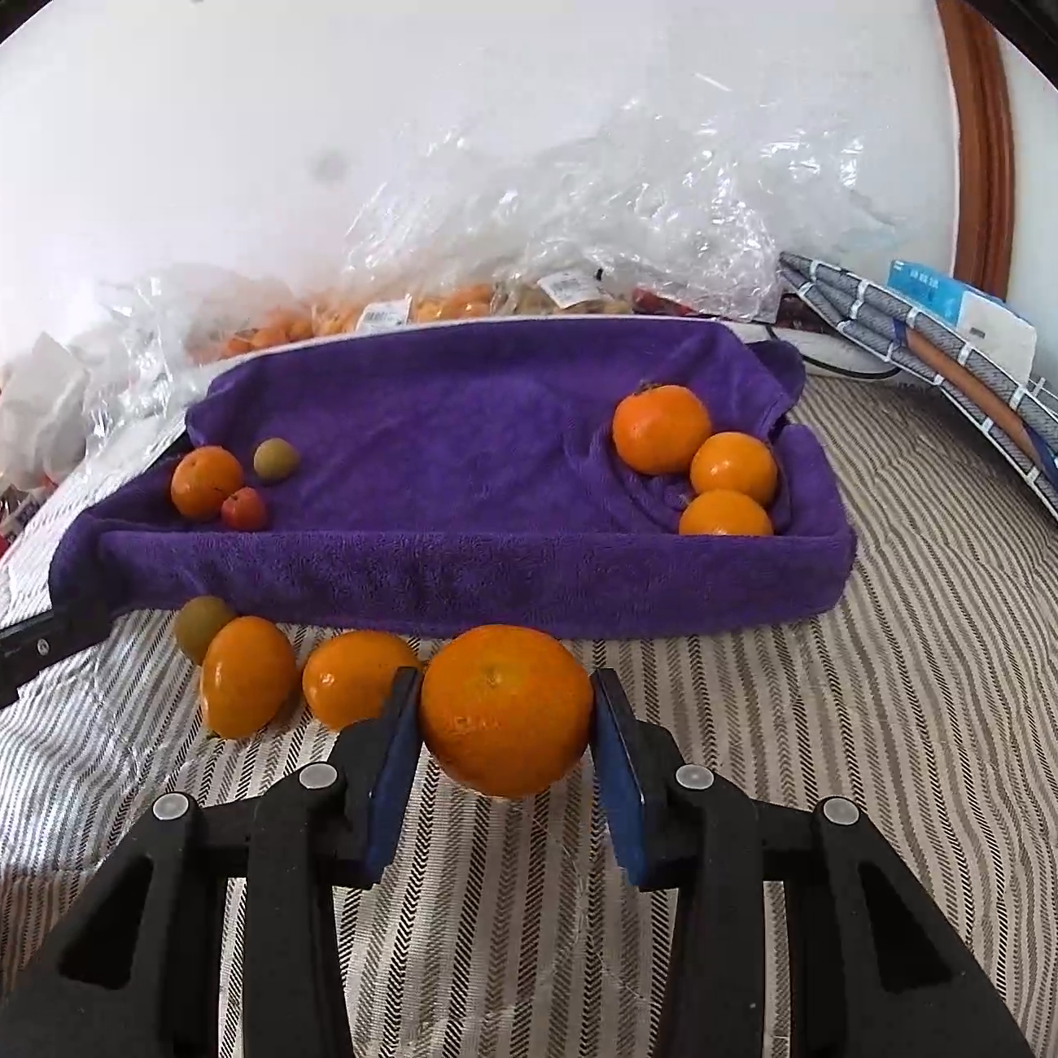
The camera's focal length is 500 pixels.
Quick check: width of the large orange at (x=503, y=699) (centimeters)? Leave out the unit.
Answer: 3.7
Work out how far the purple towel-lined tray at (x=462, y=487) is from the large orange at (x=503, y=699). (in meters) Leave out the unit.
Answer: 0.139
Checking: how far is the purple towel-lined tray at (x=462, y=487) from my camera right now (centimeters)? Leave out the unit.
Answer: 22.4
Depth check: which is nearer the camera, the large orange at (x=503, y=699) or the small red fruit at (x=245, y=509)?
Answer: large orange
